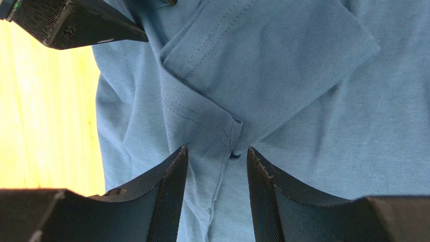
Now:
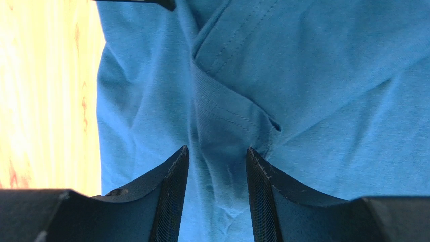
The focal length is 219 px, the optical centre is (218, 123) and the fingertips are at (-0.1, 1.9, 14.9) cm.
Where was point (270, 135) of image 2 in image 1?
[237, 141]
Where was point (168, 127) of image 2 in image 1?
[153, 140]
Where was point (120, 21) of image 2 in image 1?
[107, 50]
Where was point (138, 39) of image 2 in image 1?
[122, 64]
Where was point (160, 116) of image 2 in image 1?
[145, 130]
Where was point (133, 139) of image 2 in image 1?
[127, 152]
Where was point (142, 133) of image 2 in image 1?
[132, 146]
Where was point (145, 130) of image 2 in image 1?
[134, 143]
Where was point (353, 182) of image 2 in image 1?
[320, 187]
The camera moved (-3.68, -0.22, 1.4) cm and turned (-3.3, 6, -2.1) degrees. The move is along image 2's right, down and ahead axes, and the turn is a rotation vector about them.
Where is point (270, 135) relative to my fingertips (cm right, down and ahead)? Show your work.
Same point in image 1: (237, 141)
Lens distortion: small
Without the rotation = (237, 141) rotated by (3.3, -6, 2.1) degrees = (214, 129)
Shift in x = 214 - 270 = -56 px
Pixels from centre = 214 - 218 = -4 px
Depth = (focal length * move right - pixels from centre * move ahead) / shift = (219 * (-3.68) - (-4) * 1.4) / (-56) = (-805.92 - (-5.6)) / (-56) = -800.32 / (-56) = 14.3 cm
Right of the camera = (x - centre x) * depth / focal length = (270 - 218) * 14.3 / 219 = 3.4 cm
Down from the camera = (y - centre y) * depth / focal length = (135 - 123) * 14.3 / 219 = 0.8 cm
Offset = (right, down, depth) - fingertips = (3.4, 0.8, 14.3) - (-0.1, 1.9, 14.9) = (3.5, -1.1, -0.6) cm
Would closing now pinch that exact spot? maybe
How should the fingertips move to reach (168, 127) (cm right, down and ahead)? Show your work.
Same point in image 1: (153, 140)
Lens distortion: small
Without the rotation = (153, 140) rotated by (3.3, -6, 2.1) degrees = (127, 125)
Shift in x = 127 - 168 = -41 px
Pixels from centre = 127 - 218 = -91 px
Depth = (focal length * move right - pixels from centre * move ahead) / shift = (219 * (-3.68) - (-91) * 1.4) / (-41) = (-805.92 - (-127.4)) / (-41) = -678.52 / (-41) = 16.5 cm
Right of the camera = (x - centre x) * depth / focal length = (168 - 218) * 16.5 / 219 = -3.8 cm
Down from the camera = (y - centre y) * depth / focal length = (127 - 123) * 16.5 / 219 = 0.3 cm
Offset = (right, down, depth) - fingertips = (-3.8, 0.3, 16.5) - (-0.1, 1.9, 14.9) = (-3.7, -1.6, 1.6) cm
Would closing now pinch that exact spot? no
